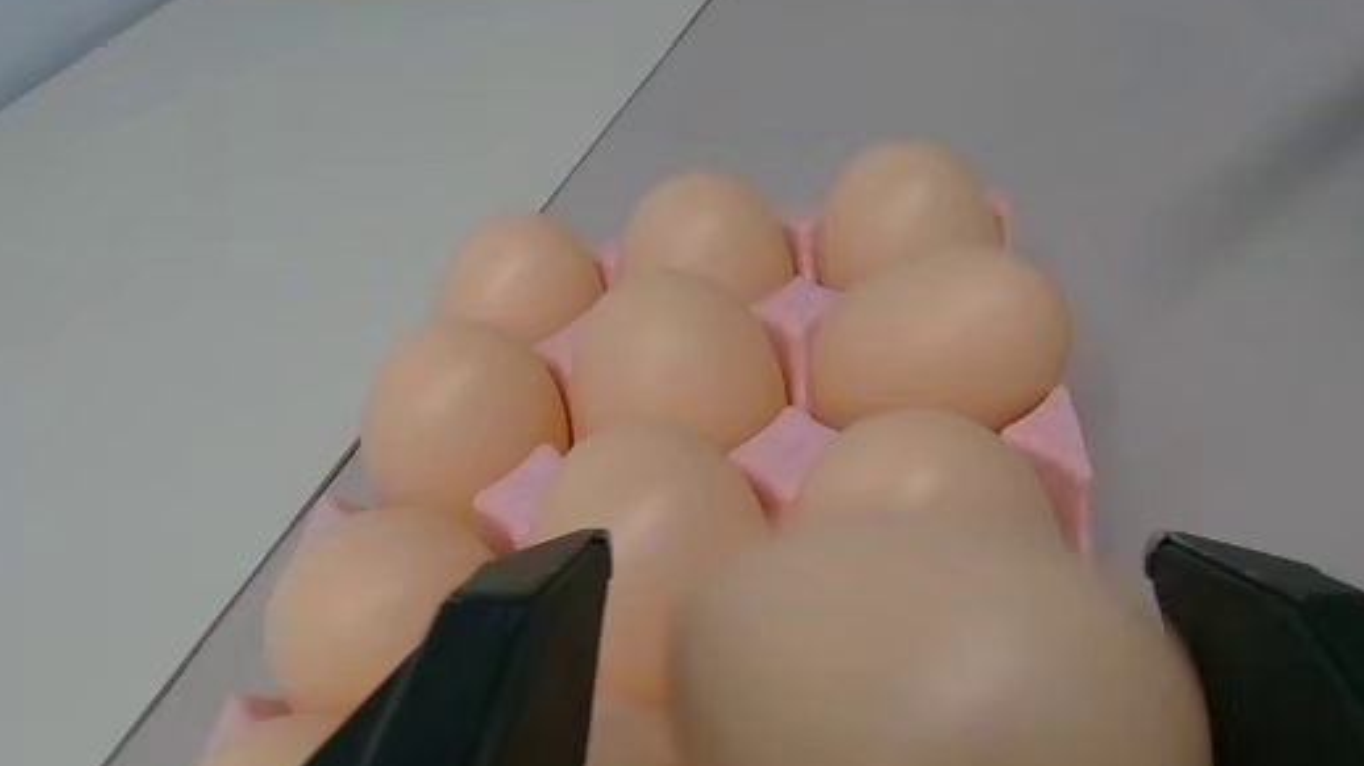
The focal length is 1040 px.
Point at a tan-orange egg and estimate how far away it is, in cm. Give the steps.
Location: (356, 596)
Opposite edges: (283, 688), (428, 511)
Size in pixels = √((428 − 283)² + (688 − 511)²) = 229 px
Actual size ≈ 3.3 cm
Distance from the camera = focal length × actual size ÷ size in pixels = 1040 × 3.3 ÷ 229 = 15.0 cm
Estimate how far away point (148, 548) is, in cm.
25.0
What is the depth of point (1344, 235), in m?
0.241
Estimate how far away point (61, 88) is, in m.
0.531
